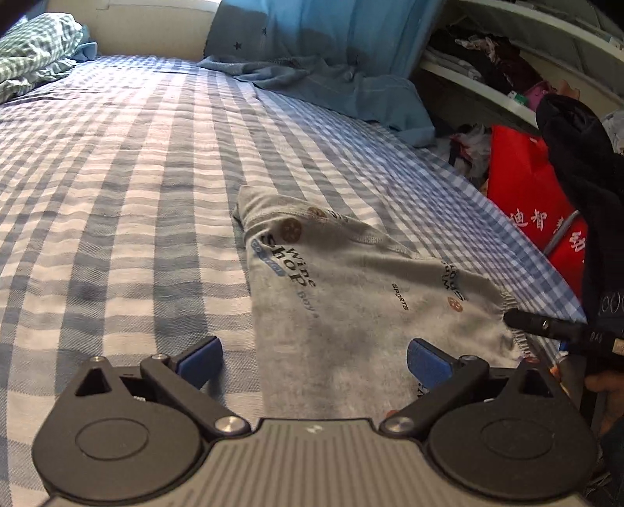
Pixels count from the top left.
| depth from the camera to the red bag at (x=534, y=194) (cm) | 53.1 |
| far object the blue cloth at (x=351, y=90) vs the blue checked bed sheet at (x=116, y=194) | blue cloth |
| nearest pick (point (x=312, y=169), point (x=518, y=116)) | point (x=312, y=169) |
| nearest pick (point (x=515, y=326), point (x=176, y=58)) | point (x=515, y=326) |
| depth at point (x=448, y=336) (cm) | 19.6 |
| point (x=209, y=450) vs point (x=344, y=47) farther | point (x=344, y=47) |
